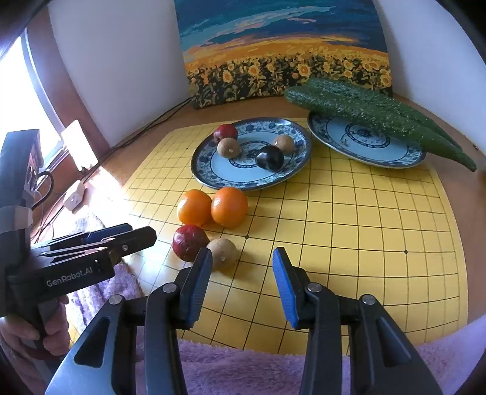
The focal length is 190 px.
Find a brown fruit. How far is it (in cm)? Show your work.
Location: (228, 147)
Edge pixels: (217, 151), (238, 144)
Apparent size = √((238 − 217)² + (151 − 144)²) = 22 px
Physical size ≈ 2.6 cm
Distance from the camera = focal length × physical size / apparent size = 190 × 2.6 / 22 = 22.5 cm
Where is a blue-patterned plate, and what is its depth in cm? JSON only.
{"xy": [213, 170], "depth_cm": 21.9}
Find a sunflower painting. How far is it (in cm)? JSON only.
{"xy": [243, 48], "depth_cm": 31.0}
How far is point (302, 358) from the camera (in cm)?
8.1
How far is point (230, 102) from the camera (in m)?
0.392
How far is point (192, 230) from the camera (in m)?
0.140
